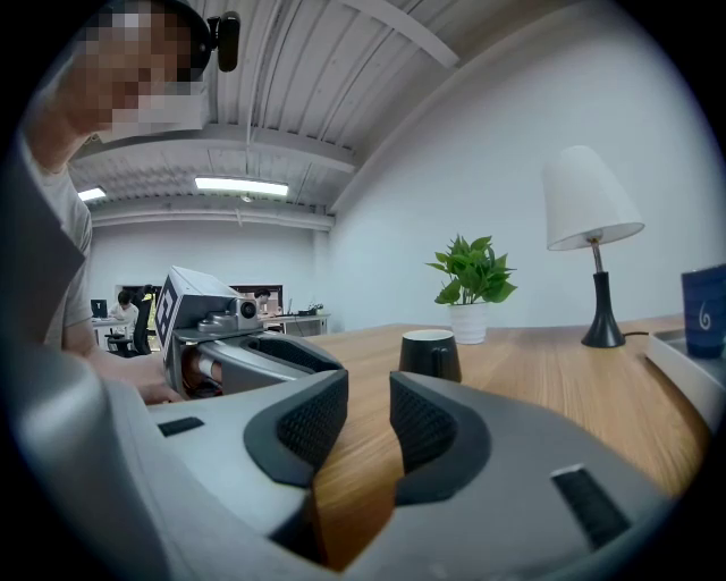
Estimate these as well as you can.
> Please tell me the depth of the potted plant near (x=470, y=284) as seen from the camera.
0.376 m
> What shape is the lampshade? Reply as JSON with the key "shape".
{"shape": "truncated cone"}
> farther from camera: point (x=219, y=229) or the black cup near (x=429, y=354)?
Point (x=219, y=229)
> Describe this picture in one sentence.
A wide-angle view past open gripper jaws shows a wooden table with a dark mug, a potted plant, a lamp and a blue cup on a tray, while a person stands at the left holding another gripper.
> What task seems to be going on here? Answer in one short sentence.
A person seems to be using hand-held grippers to handle cups on a table.
